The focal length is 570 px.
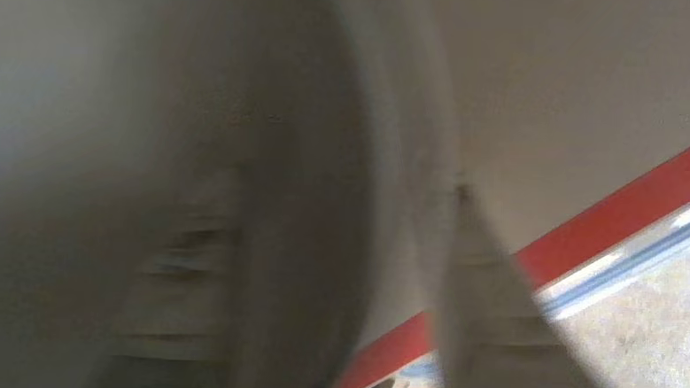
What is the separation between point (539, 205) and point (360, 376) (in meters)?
0.057

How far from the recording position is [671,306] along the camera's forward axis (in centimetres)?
57.5

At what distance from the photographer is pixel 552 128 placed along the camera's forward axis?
0.117 meters

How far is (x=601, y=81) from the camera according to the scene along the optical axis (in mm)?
113

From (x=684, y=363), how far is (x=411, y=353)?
56.7 cm

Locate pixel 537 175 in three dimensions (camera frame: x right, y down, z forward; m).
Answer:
(0.039, -0.004, 0.120)

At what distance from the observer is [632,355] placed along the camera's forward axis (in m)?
0.597

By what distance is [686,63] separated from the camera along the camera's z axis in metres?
0.110

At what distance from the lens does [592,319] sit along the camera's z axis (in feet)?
1.960

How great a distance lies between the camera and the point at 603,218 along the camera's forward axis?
0.121 meters

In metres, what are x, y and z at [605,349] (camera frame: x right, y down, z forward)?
(0.263, 0.159, 0.602)

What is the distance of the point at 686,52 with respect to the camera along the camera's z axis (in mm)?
110
